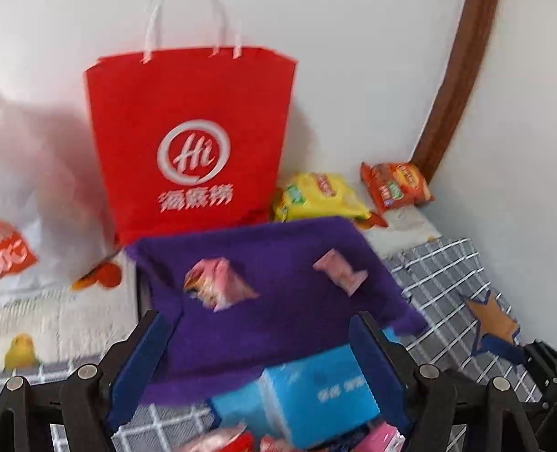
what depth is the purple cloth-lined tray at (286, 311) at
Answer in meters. Depth: 0.345 meters.
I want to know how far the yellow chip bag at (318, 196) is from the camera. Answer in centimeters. 48.5 centimeters from the camera.
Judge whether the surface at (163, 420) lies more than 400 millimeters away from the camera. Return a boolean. False
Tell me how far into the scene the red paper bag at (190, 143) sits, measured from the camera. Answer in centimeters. I'd say 30.2 centimeters.
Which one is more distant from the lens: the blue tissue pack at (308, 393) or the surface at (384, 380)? The blue tissue pack at (308, 393) lies farther out.
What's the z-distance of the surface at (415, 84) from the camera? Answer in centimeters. That's 50.7 centimeters.
